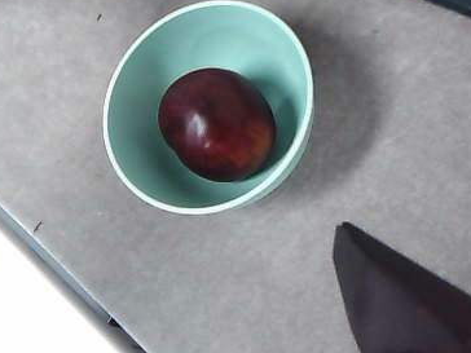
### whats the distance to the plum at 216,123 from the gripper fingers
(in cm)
18.0

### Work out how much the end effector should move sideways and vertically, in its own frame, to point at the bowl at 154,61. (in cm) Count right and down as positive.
(-0.2, 3.2)

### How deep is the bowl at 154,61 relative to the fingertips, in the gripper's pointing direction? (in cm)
23.8

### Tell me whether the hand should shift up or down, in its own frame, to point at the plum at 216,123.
down

